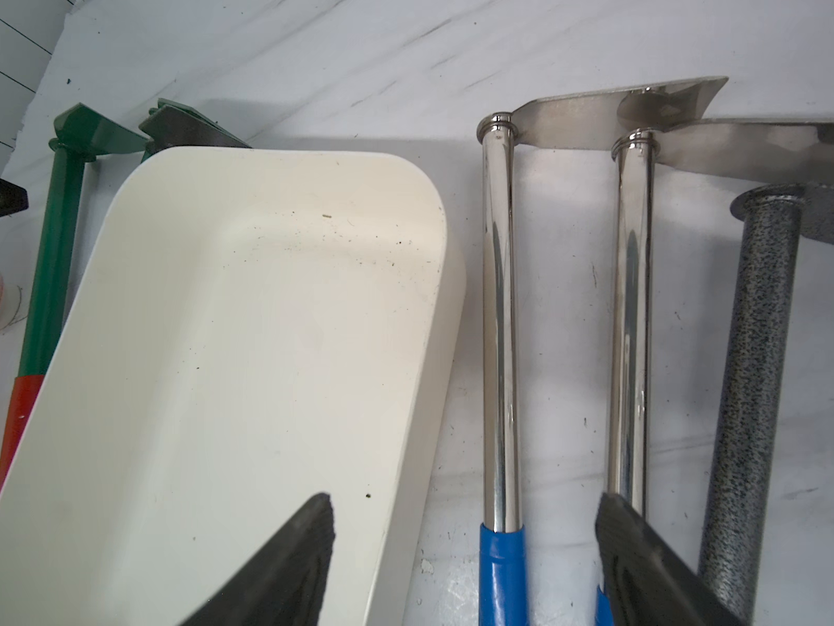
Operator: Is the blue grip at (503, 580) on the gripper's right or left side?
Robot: right
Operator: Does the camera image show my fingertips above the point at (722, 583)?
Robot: yes
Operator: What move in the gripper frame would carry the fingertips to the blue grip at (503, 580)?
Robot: 1.8 cm to the right, 11.5 cm down, 4.6 cm forward
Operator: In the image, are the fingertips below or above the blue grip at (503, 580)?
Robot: above
